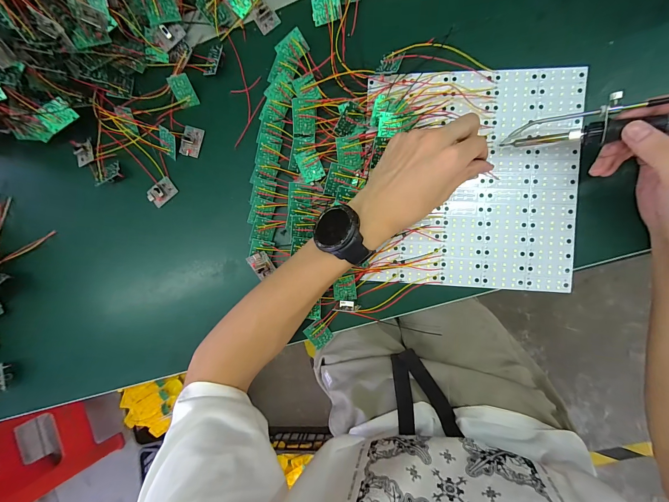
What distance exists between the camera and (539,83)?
311 millimetres

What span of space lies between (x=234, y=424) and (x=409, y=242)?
25.8 centimetres

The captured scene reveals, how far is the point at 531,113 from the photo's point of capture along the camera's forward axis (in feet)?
1.03

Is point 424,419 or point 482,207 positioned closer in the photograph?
point 482,207

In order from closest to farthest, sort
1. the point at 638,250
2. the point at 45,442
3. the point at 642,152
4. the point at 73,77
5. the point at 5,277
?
1. the point at 642,152
2. the point at 638,250
3. the point at 73,77
4. the point at 5,277
5. the point at 45,442

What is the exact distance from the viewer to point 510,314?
1015 mm

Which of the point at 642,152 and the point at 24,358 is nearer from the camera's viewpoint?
the point at 642,152

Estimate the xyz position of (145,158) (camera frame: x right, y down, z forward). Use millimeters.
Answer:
(-248, -122, 380)

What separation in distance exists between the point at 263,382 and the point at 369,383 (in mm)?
795

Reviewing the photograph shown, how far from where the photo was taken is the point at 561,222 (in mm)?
314

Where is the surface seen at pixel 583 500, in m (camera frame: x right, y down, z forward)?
(0.260, 0.261, 0.302)

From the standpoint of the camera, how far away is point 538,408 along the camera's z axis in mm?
433

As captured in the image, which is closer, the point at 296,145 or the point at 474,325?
the point at 296,145

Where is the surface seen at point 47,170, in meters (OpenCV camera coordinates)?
(-0.404, -0.113, 0.406)

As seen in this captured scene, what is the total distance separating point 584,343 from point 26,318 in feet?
4.82

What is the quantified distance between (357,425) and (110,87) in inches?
23.46

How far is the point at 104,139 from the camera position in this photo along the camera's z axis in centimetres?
39.1

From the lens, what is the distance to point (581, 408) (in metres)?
1.01

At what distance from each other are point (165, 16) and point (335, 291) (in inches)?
15.21

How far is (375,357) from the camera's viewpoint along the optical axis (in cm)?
47.7

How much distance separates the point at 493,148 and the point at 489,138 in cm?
1.2

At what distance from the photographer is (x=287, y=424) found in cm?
114.5

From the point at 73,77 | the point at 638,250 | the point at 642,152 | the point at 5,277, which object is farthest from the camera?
the point at 5,277
